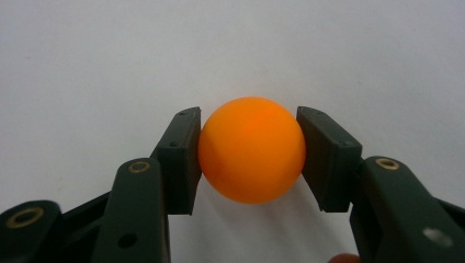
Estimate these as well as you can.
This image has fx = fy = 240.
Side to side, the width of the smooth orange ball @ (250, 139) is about 4.1 cm.
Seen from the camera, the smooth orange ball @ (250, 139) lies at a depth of 8.4 cm.
